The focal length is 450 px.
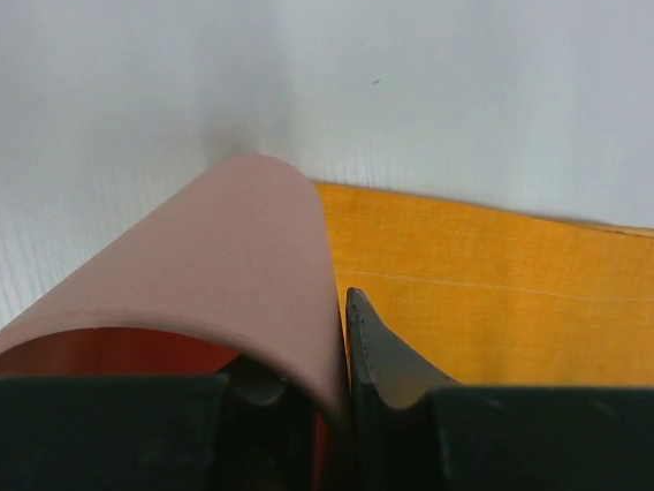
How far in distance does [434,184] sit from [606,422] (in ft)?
0.768

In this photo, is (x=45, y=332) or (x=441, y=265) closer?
(x=45, y=332)

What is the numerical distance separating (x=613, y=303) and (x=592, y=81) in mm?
157

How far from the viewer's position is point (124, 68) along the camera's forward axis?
0.198 m

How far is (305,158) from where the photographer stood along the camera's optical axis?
232 millimetres

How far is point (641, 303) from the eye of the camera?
328 millimetres

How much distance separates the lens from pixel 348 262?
0.825 ft

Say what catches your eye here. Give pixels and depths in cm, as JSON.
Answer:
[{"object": "pink cup", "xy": [208, 263], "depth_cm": 8.9}]

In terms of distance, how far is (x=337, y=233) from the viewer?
24.6cm

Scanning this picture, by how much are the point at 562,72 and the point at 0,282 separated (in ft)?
1.049

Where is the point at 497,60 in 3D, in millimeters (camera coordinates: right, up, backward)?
(96, 104, -249)

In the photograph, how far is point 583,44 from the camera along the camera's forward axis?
10.34 inches

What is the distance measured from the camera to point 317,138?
9.09 inches

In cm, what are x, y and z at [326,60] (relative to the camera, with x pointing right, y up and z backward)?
(0.0, 9.2, -22.2)

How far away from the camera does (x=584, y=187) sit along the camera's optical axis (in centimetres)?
29.0

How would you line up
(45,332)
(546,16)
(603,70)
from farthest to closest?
(603,70)
(546,16)
(45,332)

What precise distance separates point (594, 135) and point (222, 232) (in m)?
0.270

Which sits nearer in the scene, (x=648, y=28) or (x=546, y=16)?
(x=546, y=16)
